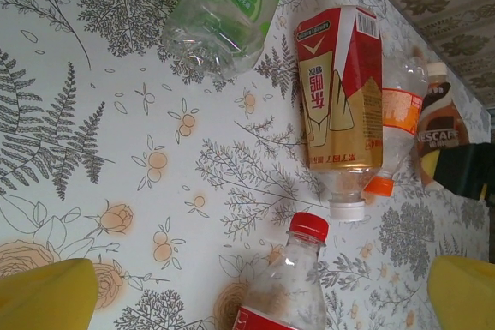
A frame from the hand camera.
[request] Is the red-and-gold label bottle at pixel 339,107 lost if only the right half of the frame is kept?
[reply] no
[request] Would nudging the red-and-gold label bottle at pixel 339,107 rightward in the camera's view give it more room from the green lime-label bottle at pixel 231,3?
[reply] yes
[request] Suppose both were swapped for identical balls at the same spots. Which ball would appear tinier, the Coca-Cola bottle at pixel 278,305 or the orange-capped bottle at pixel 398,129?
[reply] the orange-capped bottle
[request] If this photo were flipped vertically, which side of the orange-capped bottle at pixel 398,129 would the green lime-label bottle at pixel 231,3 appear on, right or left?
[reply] left
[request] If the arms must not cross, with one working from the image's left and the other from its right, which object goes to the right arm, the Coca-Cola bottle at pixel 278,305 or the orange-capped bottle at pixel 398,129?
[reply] the orange-capped bottle
